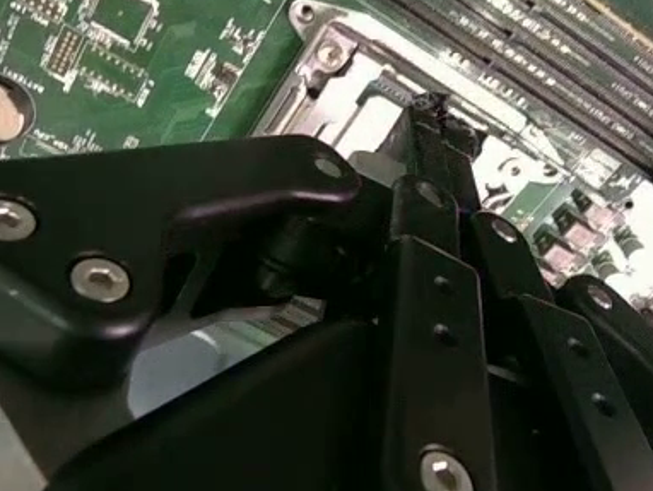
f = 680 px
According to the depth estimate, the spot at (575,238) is 0.225 meters from the camera.
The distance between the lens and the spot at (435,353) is 0.080 meters.
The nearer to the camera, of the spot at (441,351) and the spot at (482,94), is the spot at (441,351).
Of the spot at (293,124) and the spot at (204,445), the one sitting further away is the spot at (293,124).
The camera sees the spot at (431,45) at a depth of 0.197 meters.
